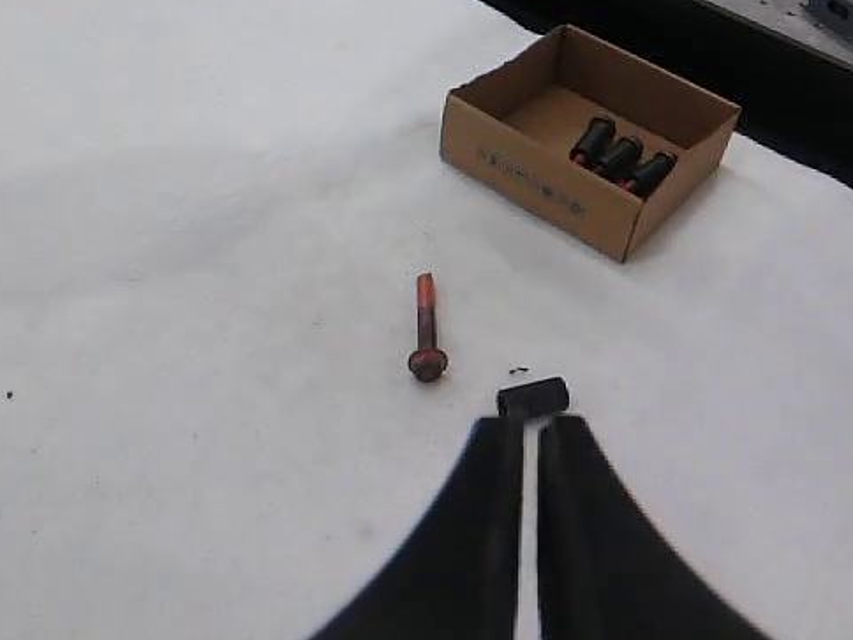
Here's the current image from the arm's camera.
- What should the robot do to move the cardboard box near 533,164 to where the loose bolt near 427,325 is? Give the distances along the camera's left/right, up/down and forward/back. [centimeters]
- Left 5.9 cm / down 9.4 cm / back 7.8 cm
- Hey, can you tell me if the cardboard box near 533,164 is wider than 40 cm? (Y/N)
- N
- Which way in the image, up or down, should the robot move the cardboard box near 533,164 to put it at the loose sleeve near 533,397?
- Down
